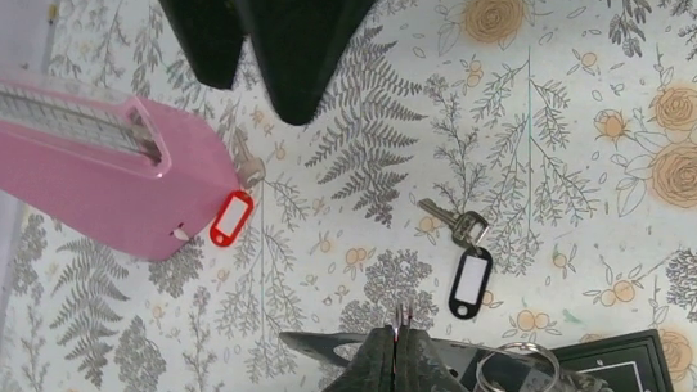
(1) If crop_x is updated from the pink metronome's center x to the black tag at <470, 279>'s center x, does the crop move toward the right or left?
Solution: right
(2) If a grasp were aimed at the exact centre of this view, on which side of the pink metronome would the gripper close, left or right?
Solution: right
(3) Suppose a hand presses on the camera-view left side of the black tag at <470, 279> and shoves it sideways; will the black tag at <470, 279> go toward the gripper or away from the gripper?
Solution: away from the gripper
